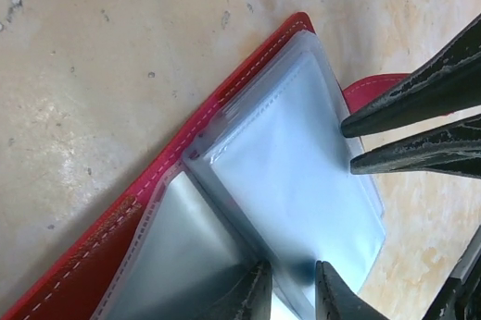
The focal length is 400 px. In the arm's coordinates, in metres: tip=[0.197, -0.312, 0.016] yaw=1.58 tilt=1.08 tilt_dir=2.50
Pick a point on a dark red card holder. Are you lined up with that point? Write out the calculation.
Dark red card holder: pixel (55, 308)
Going straight down, the gripper lands at: (289, 270)
Error right in the image ~ -0.078 m
Error up in the image ~ 0.003 m
Image right, in the arm's axes = (cos(yaw), sin(yaw)) = (cos(1.58), sin(1.58)) = (-0.009, 1.000)
Image up, in the arm's axes = (-sin(yaw), cos(yaw)) = (-1.000, -0.009)
Move = error right * image right + error up * image up = -0.078 * (-0.009, 1.000) + 0.003 * (-1.000, -0.009) = (-0.002, -0.078) m
Goal = tip + move = (0.197, -0.312) + (-0.002, -0.078) = (0.195, -0.390) m
Distance to move = sqrt((-0.002)**2 + (-0.078)**2) = 0.078 m
Lined up (within 0.02 m)? 0.078 >= 0.02, so no
